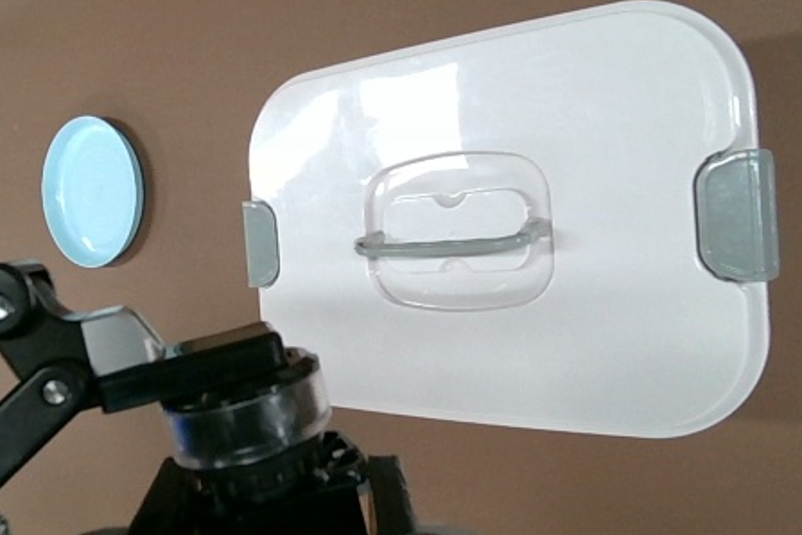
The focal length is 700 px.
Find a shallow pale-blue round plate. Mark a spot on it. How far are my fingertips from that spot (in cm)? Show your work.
Where the fingertips would meet: pixel (281, 491), depth ≈ 16.4 cm
Shallow pale-blue round plate: pixel (94, 173), depth ≈ 85.1 cm
Forward = object depth - fingertip depth = 85.1 - 16.4 = 68.7 cm
Right of the fingertips ≈ -27.5 cm
Down from the fingertips ≈ -13.9 cm
Straight-line distance = √(forward² + right² + down²) = √(68.7² + (-27.5)² + (-13.9)²) = 75.3 cm
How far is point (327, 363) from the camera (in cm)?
49.2
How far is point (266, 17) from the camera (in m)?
0.698
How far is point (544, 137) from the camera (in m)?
0.395
